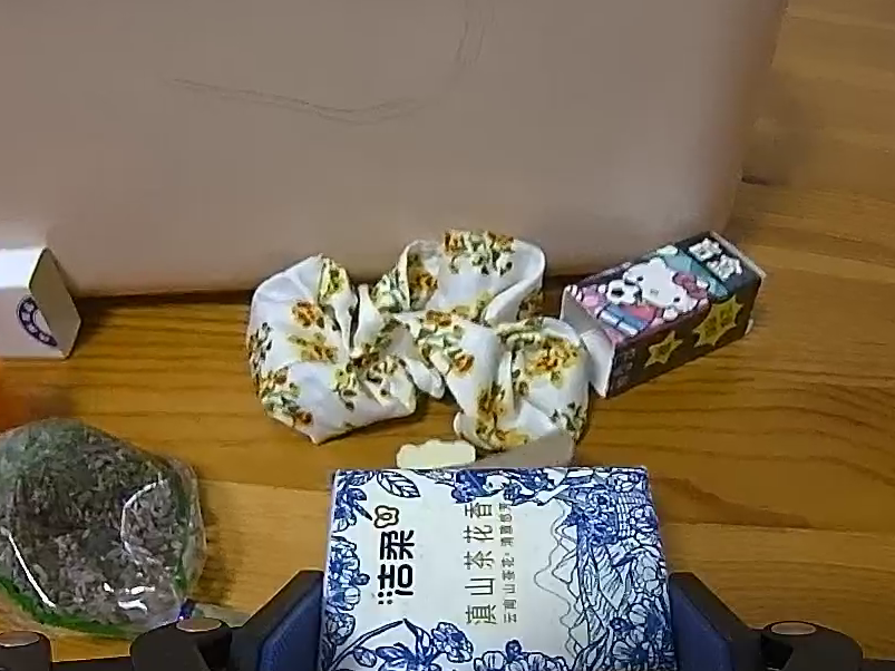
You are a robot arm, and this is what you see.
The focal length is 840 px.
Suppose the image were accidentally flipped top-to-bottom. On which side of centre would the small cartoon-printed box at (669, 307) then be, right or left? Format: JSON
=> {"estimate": "right"}
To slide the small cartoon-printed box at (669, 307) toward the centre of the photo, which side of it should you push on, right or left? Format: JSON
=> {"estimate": "right"}
